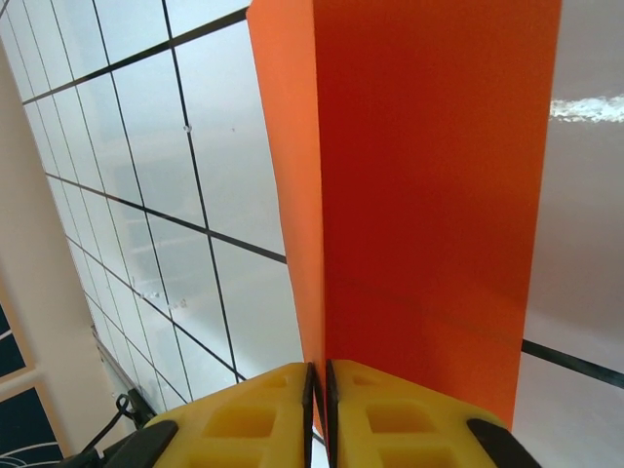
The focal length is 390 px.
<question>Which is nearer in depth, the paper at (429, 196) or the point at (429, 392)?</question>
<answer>point at (429, 392)</answer>
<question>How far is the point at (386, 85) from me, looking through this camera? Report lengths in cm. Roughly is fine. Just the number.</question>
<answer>10</answer>
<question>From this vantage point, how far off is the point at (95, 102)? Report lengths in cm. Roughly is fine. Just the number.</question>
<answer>31</answer>
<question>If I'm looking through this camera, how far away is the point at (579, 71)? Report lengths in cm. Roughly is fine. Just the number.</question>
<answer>8</answer>
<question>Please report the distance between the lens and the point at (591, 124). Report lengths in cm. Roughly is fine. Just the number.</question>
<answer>8</answer>
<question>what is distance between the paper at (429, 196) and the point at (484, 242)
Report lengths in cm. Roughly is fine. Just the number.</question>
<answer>2</answer>
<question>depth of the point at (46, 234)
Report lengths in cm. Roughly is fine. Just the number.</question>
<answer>63</answer>
